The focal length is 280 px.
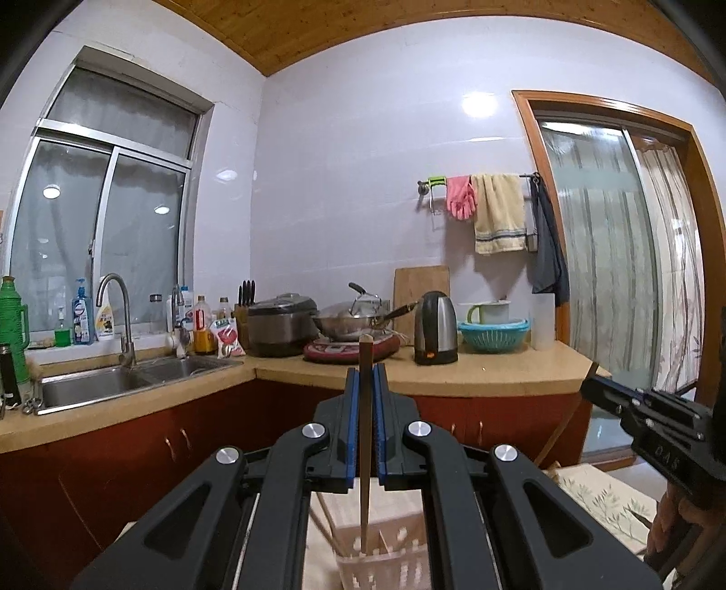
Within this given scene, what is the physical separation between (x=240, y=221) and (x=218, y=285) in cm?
44.8

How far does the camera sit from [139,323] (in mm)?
1063

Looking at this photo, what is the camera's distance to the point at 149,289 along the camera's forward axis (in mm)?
1156

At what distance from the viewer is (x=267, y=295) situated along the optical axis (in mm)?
1608

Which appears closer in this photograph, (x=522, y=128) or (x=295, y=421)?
(x=295, y=421)

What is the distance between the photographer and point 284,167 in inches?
61.32

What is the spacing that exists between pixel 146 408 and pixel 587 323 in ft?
6.248

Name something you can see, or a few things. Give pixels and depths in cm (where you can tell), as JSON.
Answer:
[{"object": "pink perforated utensil basket", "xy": [385, 567]}, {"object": "sink", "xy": [113, 381]}, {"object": "wooden chopstick", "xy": [365, 508]}, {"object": "floral cloth", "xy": [603, 504]}, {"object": "L-shaped counter", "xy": [490, 372], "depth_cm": 71.3}, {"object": "sliding glass door", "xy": [603, 259]}]

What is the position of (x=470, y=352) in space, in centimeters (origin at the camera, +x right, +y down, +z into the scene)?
(39.9, 17.7, 98.4)

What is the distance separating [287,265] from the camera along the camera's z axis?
1.552m

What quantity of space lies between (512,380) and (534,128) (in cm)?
122.1

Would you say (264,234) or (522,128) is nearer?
(522,128)

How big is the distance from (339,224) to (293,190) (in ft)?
1.339

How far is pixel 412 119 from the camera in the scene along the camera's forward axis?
4.054 feet

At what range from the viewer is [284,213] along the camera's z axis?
1559 mm

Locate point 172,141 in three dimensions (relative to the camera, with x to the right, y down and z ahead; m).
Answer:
(-1.211, -1.029, 1.205)

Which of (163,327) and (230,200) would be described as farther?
(230,200)

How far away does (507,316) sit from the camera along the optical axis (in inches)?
38.15
